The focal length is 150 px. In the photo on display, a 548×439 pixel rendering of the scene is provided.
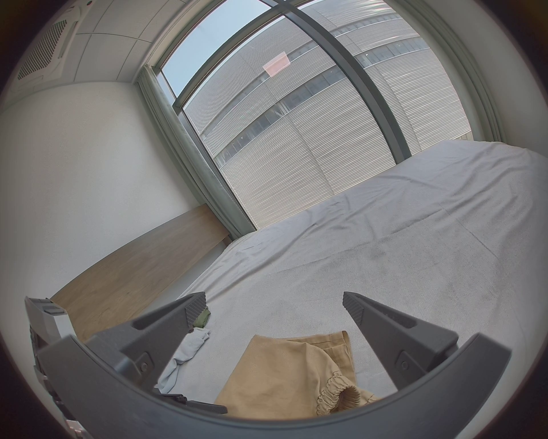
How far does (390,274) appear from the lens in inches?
9.33

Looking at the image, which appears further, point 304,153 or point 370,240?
point 304,153

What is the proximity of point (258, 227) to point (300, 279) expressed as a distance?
1.040 meters

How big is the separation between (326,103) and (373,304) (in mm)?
1265

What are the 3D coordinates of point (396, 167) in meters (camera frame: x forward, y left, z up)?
(0.710, -0.751, 0.321)

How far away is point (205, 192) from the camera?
4.237 feet

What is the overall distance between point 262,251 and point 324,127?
3.200ft

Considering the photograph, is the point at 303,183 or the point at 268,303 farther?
the point at 303,183

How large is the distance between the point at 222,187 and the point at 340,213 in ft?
3.348

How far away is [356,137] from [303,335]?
47.25 inches

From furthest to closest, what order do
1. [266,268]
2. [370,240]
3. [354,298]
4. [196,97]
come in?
[196,97] → [266,268] → [370,240] → [354,298]

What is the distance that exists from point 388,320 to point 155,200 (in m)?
1.438

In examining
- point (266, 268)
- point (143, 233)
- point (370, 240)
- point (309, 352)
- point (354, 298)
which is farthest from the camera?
point (143, 233)

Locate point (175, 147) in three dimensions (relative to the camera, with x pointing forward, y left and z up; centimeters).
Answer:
(118.0, 94.2, 69.1)

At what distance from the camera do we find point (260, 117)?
3.505 ft

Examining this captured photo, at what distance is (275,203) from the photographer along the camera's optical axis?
1.304 metres

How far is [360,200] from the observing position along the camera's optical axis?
24.68 inches

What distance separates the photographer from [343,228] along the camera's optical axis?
20.25 inches

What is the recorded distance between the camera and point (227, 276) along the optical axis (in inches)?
28.02

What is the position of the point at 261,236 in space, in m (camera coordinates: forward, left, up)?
(1.044, 0.083, -0.121)

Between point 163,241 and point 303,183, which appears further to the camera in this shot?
point 303,183

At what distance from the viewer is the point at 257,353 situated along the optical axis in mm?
210

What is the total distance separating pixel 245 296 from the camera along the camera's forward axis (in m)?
0.472
